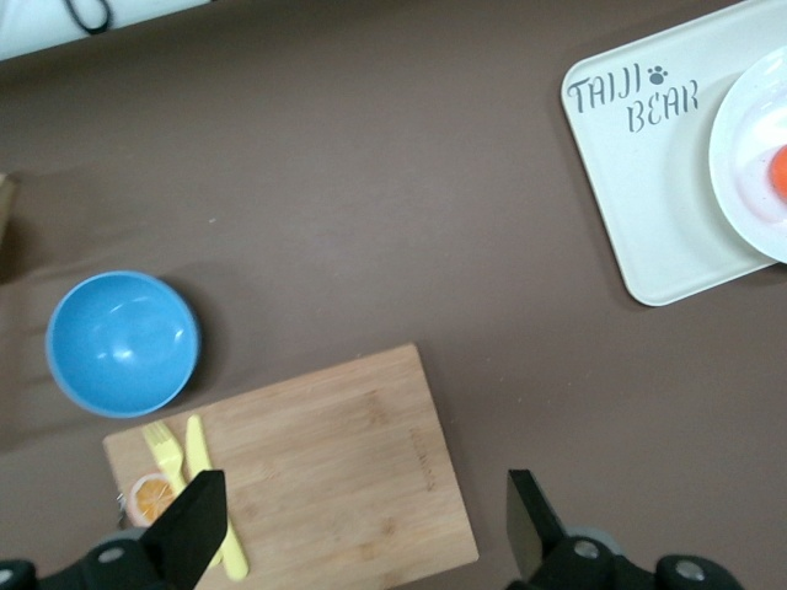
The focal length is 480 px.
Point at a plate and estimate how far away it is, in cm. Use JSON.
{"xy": [744, 148], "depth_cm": 49.6}
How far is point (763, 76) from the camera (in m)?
0.48
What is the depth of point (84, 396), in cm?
44.0
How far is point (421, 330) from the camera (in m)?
0.50
